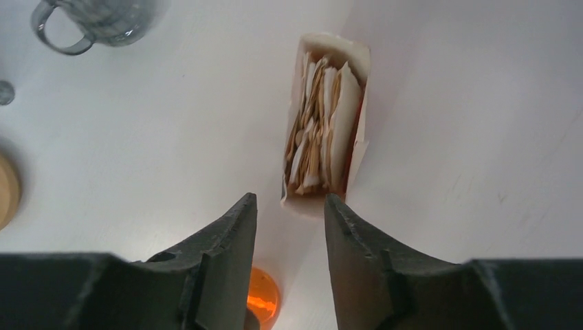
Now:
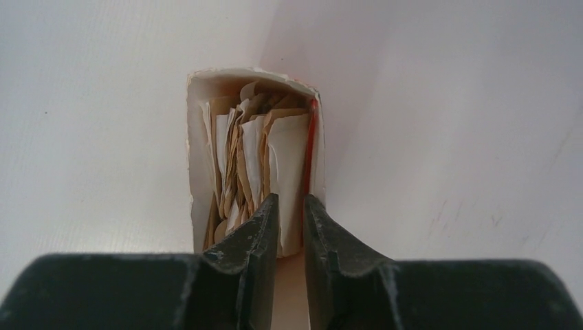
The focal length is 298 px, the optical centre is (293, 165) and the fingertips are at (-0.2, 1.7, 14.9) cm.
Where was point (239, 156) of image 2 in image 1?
[321, 86]
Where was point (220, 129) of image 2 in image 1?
[310, 71]
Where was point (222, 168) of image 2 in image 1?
[307, 93]
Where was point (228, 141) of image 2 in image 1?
[314, 78]
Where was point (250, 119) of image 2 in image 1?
[330, 67]
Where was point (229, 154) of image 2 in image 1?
[314, 86]
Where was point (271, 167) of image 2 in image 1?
[338, 102]
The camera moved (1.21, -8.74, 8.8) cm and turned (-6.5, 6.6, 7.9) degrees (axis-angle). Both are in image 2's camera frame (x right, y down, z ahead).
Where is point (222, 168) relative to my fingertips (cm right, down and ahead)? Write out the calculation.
Match in image 1: (307, 93)
Lens distortion: small
Corrected for the turn = (307, 93) rotated by (6.5, -6.6, -7.9) degrees = (260, 57)
Disparity in y = 57 - 168 = -111 px
Pixels from centre = 57 - 165 = -108 px
Depth = (focal length * move down - pixels from centre * move ahead) / disparity = (298 * (-8.74) - (-108) * 8.8) / (-111) = (-2604.52 - (-950.4)) / (-111) = -1654.12 / (-111) = 14.9 cm
Right of the camera = (x - centre x) * depth / focal length = (222 - 293) * 14.9 / 298 = -3.6 cm
Down from the camera = (y - centre y) * depth / focal length = (168 - 165) * 14.9 / 298 = 0.2 cm
Offset = (right, down, depth) - fingertips = (-3.6, 0.2, 14.9) - (-0.2, 1.7, 14.9) = (-3.4, -1.5, 0.0) cm
Between the fingers? maybe
